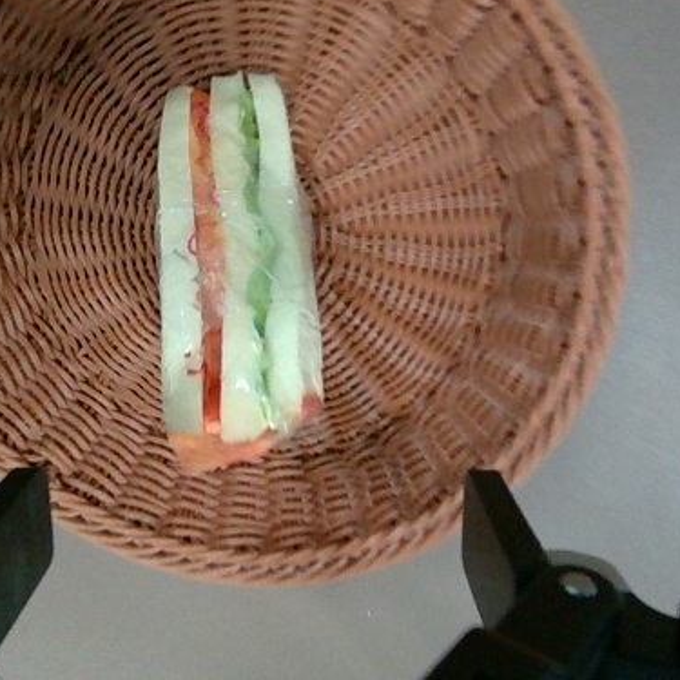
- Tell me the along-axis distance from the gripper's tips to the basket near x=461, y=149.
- 15.4 centimetres
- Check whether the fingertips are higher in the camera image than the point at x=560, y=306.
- no
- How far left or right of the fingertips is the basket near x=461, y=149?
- right 7.6 centimetres
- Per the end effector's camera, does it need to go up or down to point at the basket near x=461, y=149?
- up
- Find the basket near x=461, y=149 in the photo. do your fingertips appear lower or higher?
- lower
